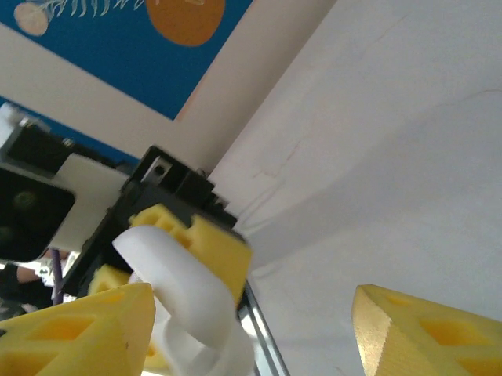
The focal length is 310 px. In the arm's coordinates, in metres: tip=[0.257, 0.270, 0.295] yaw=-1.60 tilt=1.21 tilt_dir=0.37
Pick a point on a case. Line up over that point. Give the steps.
Case: pixel (182, 291)
Spot straight below the gripper: (492, 356)
Gap right in the image ≈ -0.013 m
Gap up in the image ≈ 0.002 m
Image right, in the arm's axes = (cos(yaw), sin(yaw)) = (cos(-1.60), sin(-1.60)) = (-0.029, -1.000)
Image up, in the arm's axes = (-sin(yaw), cos(yaw)) = (1.000, -0.029)
Move = gap right * image right + gap up * image up = -0.013 * (-0.029, -1.000) + 0.002 * (1.000, -0.029) = (0.002, 0.013) m
Goal = tip + move = (0.257, 0.270) + (0.002, 0.013) = (0.259, 0.283) m
Distance to move = sqrt(0.002^2 + 0.013^2) = 0.013 m
Lined up already (within 0.02 m)? 0.013 < 0.02, so yes
